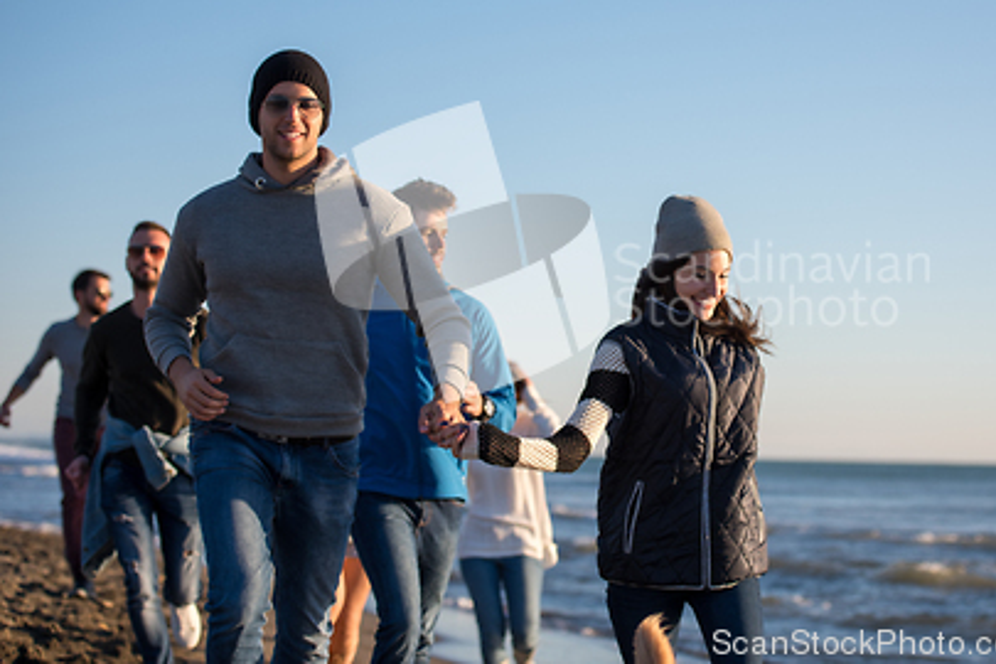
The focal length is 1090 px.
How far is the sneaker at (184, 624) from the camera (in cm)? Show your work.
Edges: (183, 605), (190, 650)
True size across the view ≈ 22.7 cm
Apparent size = √((190 - 183)² + (650 - 605)²) = 46 px
Depth = focal length × true size / apparent size = 1090 × 22.7 / 46 = 537.9 cm
